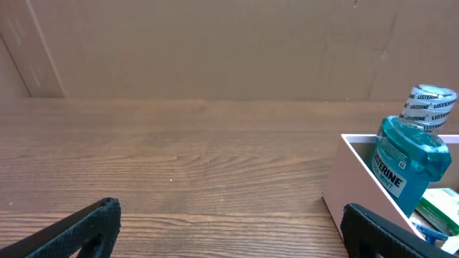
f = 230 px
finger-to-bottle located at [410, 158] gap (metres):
0.199
